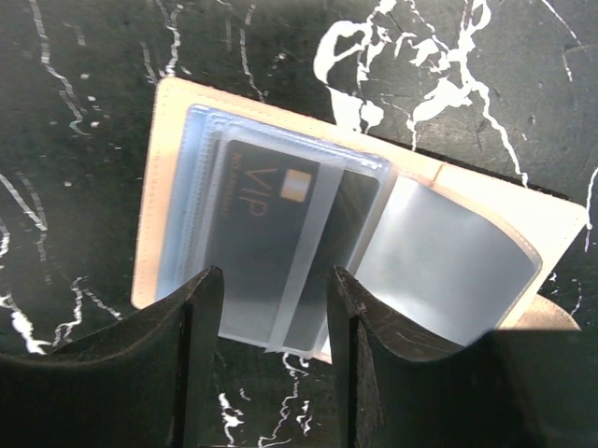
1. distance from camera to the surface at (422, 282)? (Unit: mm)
Approximately 153mm
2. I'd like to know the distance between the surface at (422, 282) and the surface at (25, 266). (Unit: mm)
Approximately 173mm
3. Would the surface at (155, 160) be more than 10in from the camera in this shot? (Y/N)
N
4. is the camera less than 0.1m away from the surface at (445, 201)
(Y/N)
N
